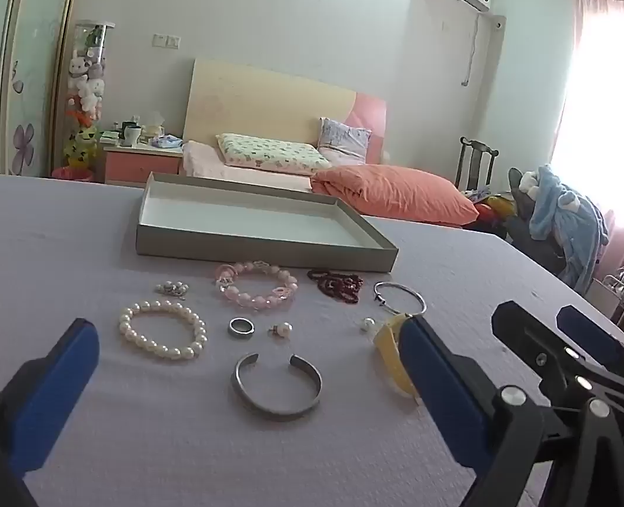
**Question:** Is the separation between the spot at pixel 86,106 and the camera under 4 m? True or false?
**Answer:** True.

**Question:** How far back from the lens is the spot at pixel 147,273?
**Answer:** 0.33 m.

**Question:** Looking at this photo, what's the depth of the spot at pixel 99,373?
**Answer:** 0.21 m.

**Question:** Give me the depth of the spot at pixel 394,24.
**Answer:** 2.43 m.

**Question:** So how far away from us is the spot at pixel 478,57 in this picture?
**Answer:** 2.90 m.

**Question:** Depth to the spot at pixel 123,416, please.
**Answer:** 0.19 m.

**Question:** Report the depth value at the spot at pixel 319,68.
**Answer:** 2.37 m.

